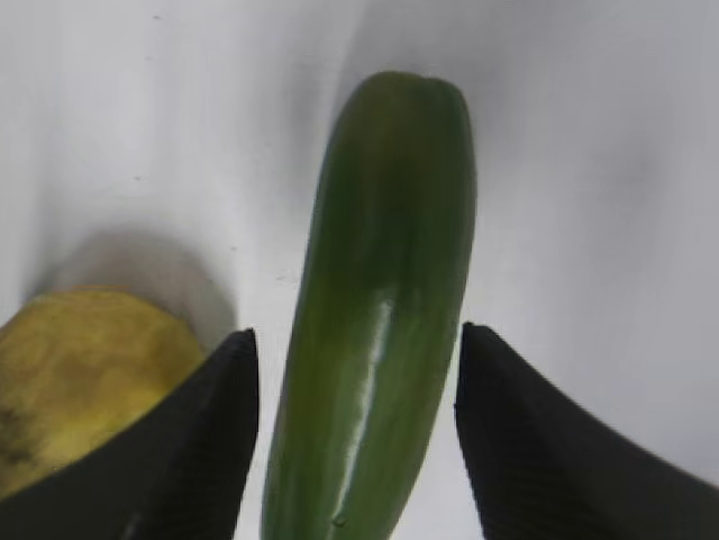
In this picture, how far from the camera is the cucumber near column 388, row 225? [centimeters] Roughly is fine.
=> 14 cm
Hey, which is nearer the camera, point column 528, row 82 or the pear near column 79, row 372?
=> The pear near column 79, row 372
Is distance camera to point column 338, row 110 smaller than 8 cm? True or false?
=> False
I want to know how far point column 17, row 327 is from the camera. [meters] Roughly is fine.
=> 0.15 m
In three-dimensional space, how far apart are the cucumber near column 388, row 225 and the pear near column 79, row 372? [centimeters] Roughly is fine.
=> 8 cm
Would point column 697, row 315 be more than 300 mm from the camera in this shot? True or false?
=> False
